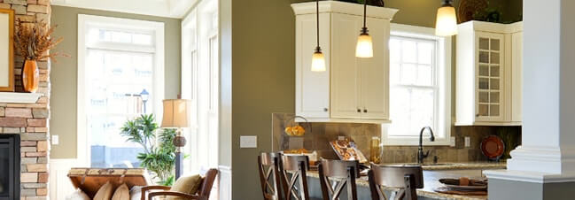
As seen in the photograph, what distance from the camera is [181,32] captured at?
745cm

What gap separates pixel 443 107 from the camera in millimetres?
6148

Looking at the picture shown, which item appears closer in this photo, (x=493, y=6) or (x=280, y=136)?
(x=280, y=136)

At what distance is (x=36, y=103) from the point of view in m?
5.72

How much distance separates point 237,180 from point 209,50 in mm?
1909

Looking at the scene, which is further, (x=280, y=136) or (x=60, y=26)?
(x=60, y=26)

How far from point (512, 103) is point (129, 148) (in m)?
4.83

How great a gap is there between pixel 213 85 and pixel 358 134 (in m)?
1.76

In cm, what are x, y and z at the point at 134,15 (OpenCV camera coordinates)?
(-205, -113, 715)

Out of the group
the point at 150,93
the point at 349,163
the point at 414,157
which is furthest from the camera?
the point at 150,93

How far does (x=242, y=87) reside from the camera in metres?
4.99

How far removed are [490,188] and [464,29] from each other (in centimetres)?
381

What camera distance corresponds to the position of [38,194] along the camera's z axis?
5672 millimetres

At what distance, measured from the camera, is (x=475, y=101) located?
598cm

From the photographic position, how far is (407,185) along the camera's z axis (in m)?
2.59

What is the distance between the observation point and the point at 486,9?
6.22 meters

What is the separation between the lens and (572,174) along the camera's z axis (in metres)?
2.42

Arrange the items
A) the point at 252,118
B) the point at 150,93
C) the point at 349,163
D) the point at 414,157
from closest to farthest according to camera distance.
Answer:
the point at 349,163
the point at 252,118
the point at 414,157
the point at 150,93

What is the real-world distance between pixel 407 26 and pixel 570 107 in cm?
357

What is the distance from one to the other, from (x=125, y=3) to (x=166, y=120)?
6.63 ft

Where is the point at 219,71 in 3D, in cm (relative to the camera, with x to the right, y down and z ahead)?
(-67, -28, 526)

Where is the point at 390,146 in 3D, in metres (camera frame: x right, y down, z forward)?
(1.11, 0.50, 5.81)

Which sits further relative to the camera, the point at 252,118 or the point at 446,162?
the point at 446,162
